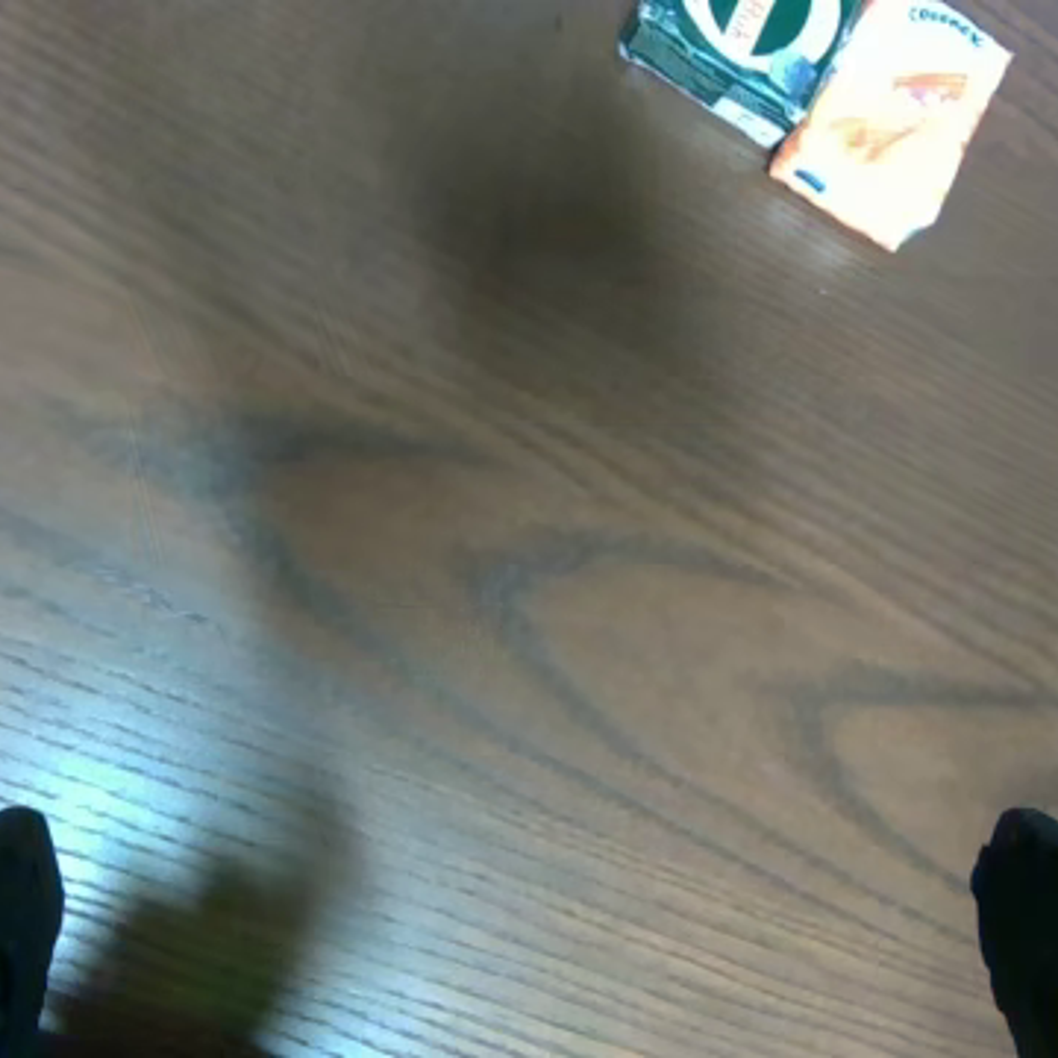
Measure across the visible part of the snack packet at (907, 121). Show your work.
Real size ≈ 5.0 cm
Endpoints: (830, 76), (962, 154)
Size in pixels = √((962 - 830)² + (154 - 76)²) = 153 px
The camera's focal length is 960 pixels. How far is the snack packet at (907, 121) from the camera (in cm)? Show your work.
Distance = focal length × real size / size in pixels = 960 × 5.0 / 153 = 31.4 cm
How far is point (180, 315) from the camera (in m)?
0.268
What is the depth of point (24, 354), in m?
0.257
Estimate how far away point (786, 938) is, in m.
0.304
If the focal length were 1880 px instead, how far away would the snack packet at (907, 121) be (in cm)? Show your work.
Distance = focal length × real size / size in pixels = 1880 × 5.0 / 153 = 61.4 cm
